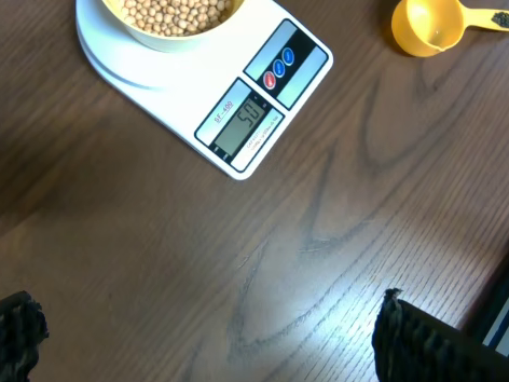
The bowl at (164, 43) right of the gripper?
no
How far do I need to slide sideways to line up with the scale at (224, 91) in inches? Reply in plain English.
I'd say 0.4 inches right.
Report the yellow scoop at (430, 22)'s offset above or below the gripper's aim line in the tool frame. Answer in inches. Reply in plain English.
Move 2.9 inches up.
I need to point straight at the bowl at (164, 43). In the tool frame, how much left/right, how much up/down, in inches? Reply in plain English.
Go 1.4 inches left and 2.3 inches up.
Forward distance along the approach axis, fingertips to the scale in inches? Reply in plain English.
Roughly 9.6 inches.
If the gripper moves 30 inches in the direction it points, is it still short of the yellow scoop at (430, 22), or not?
no
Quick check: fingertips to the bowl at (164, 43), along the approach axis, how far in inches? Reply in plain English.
8.4 inches from the fingertips.
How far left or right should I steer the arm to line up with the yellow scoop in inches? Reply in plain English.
Looks like 8.4 inches right.
